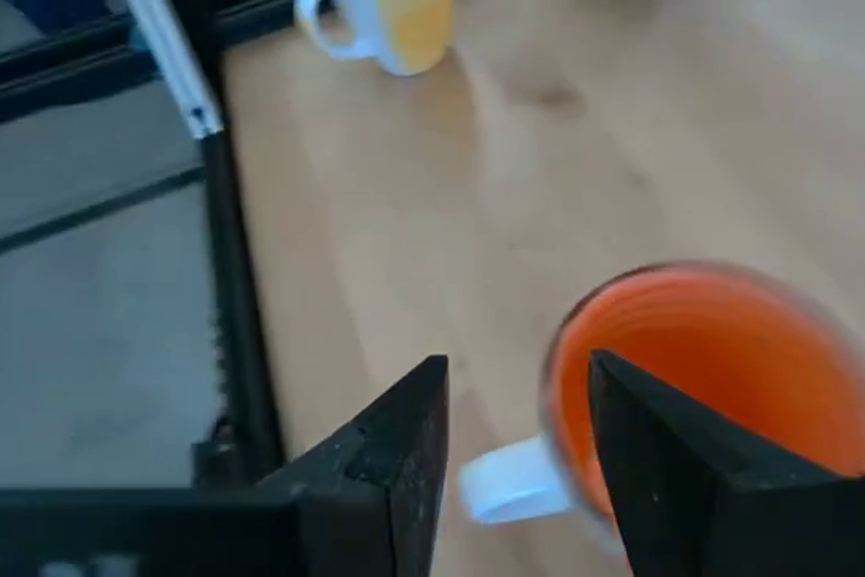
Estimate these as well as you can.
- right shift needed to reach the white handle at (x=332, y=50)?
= No.
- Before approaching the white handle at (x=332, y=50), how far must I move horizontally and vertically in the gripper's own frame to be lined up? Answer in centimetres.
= left: 10.6 and up: 8.4
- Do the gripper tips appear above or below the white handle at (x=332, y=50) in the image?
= Below.
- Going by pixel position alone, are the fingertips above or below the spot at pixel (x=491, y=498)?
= Above.
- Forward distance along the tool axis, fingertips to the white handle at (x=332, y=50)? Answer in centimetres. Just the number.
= 29.2
